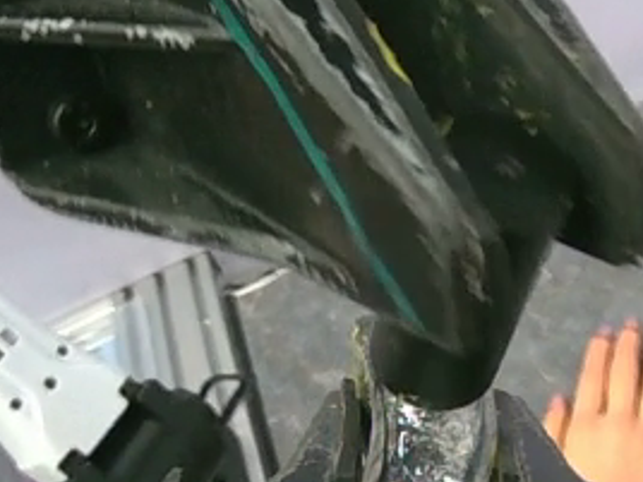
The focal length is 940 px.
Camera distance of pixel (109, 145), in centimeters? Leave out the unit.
12.9
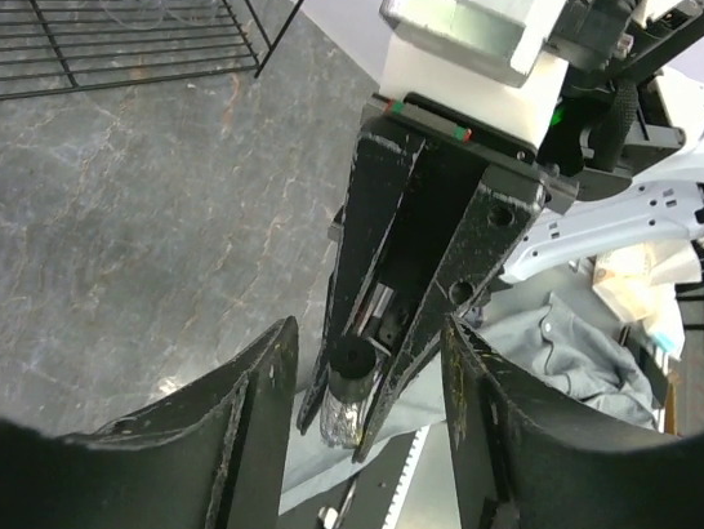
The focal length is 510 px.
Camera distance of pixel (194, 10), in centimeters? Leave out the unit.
60.8
